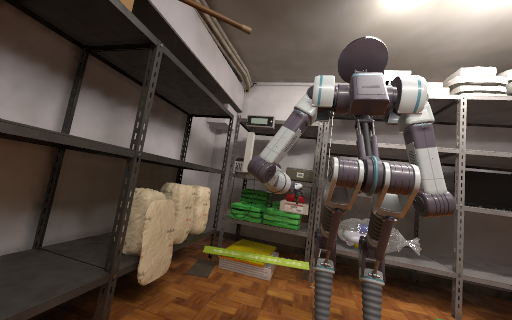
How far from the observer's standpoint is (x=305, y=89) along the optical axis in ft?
8.119

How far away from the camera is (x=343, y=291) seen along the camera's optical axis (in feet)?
4.959

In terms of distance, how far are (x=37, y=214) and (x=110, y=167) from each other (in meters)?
0.413

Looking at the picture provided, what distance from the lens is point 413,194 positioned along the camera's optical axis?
671 millimetres

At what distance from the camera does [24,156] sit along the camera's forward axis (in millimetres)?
917

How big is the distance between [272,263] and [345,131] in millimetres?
1596

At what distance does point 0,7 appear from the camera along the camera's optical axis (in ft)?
2.639

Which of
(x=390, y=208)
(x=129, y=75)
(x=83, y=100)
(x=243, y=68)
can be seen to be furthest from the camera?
(x=243, y=68)

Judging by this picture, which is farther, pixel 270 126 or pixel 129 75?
pixel 270 126

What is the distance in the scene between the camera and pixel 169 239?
1131mm

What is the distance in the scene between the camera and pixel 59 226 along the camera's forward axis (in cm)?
107.7

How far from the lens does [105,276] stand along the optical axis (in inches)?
32.03

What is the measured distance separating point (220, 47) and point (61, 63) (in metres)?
1.212

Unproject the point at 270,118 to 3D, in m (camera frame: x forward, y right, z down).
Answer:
(1.805, 0.128, -0.367)

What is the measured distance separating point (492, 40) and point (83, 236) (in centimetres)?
310.2

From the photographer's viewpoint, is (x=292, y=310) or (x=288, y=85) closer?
(x=292, y=310)

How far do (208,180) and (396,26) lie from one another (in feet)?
7.700

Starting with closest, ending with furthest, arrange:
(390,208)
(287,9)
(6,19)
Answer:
(390,208) < (6,19) < (287,9)

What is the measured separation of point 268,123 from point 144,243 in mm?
1275

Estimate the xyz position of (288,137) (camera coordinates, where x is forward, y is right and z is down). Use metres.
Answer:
(1.003, 0.160, -0.111)

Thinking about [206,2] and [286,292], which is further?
[206,2]

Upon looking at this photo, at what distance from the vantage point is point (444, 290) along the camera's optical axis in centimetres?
178.9

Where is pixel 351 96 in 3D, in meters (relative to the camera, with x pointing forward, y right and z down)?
(0.906, 0.424, -0.282)
